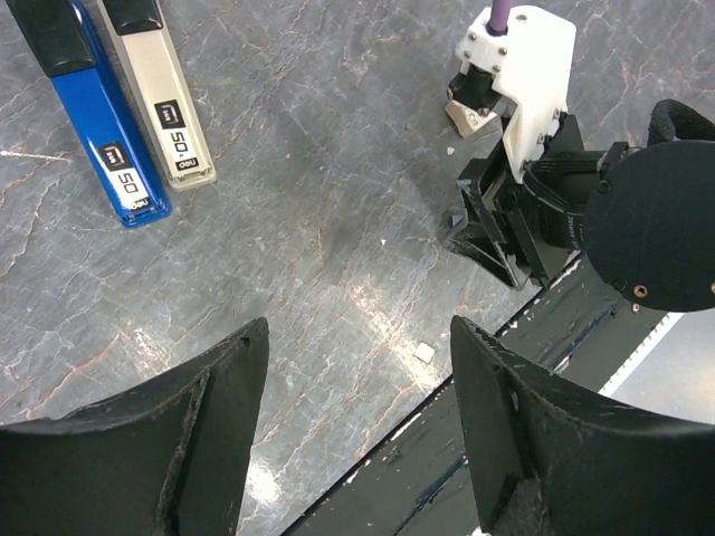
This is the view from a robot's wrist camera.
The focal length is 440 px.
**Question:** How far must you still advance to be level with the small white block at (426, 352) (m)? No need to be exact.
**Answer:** 0.10 m in the pointing direction.

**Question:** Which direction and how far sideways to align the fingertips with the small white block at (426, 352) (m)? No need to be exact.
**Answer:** 0.05 m right, more or less.

